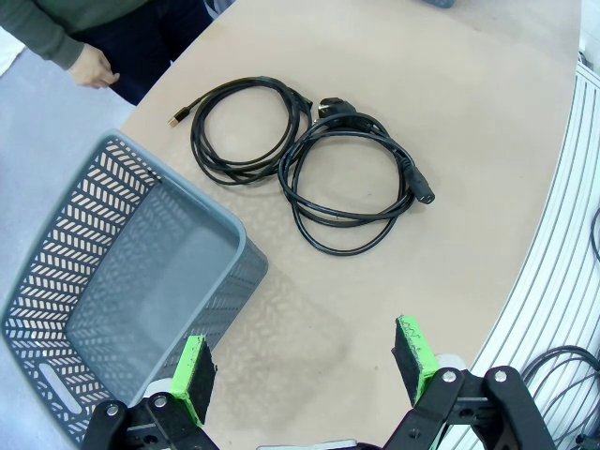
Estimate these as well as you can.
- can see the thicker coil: Y.
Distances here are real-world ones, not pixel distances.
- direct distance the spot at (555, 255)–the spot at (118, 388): 59 cm.
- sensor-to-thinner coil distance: 44 cm.
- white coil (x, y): No white coil visible.
